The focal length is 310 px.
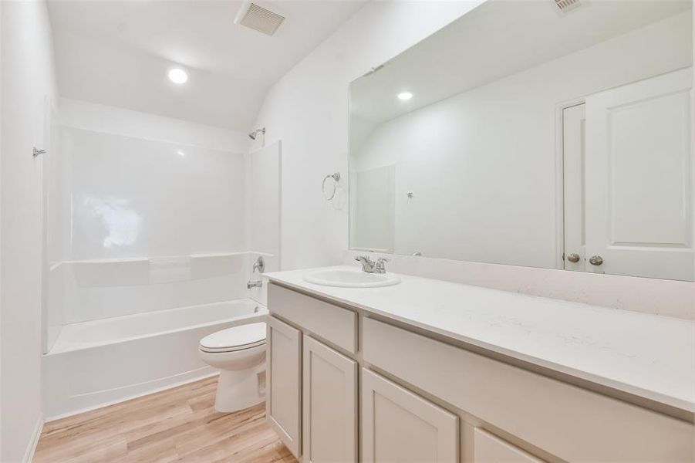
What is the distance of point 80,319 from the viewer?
2.48 meters

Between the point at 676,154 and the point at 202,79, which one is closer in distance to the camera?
the point at 676,154

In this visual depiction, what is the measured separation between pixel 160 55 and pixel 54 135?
0.97 m

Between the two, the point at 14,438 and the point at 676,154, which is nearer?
the point at 676,154

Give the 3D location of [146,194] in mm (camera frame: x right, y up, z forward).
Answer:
(-1849, 345, 2820)

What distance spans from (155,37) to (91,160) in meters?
1.16

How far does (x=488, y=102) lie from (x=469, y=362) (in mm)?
1093

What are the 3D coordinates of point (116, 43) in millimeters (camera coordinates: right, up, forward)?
(-1725, 1400, 2281)

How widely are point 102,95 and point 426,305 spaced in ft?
10.1

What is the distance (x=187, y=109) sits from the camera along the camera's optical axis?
2.91m

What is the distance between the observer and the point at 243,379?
2.00m

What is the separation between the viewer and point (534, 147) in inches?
45.9

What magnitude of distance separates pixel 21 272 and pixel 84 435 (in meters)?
1.03

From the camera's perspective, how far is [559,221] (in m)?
1.10

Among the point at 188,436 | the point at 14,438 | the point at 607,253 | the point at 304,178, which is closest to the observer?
the point at 607,253

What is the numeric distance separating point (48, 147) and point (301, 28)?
1803 mm

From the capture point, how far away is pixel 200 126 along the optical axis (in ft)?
10.2

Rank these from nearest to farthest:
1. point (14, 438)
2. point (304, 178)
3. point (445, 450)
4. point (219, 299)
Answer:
point (445, 450) < point (14, 438) < point (304, 178) < point (219, 299)

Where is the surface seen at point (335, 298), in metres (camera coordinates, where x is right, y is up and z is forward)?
(-0.05, -0.24, 1.12)

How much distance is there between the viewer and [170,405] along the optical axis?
2.01 m

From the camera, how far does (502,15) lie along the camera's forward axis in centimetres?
127

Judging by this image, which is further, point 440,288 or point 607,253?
point 440,288

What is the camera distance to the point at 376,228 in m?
1.84
